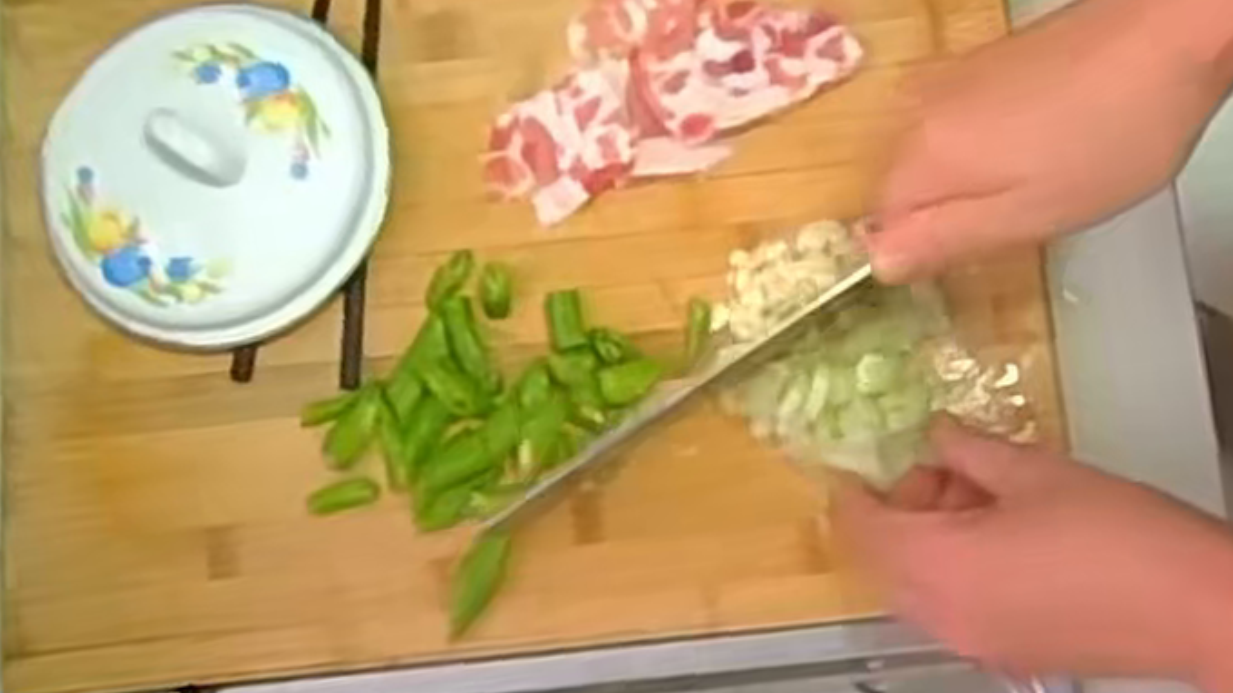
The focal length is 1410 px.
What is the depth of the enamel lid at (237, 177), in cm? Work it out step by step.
Edge pixels: (39, 177), (392, 177)
Real size ≈ 15.1 cm
Size in pixels = 392 − 39 = 353 px
Depth = focal length × real size / size in pixels = 1410 × 15.1 / 353 = 60.3 cm
